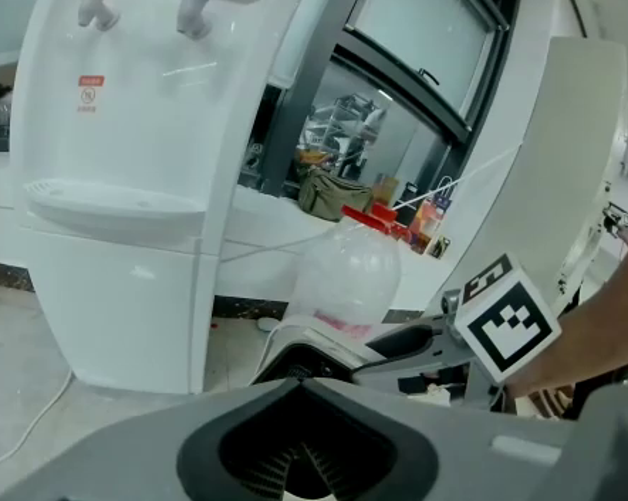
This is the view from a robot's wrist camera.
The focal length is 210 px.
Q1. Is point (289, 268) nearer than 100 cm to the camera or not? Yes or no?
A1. yes

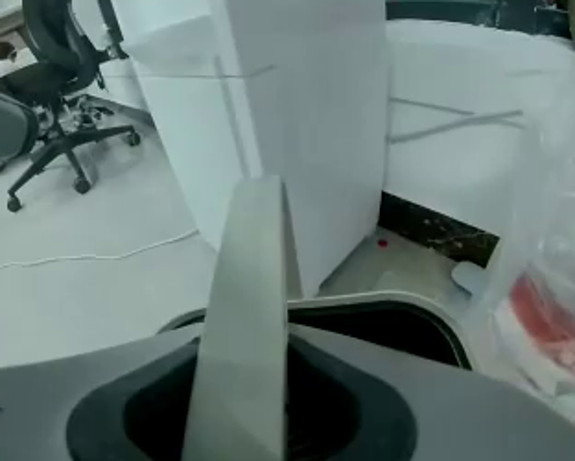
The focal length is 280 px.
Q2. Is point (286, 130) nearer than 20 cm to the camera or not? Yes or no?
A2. no

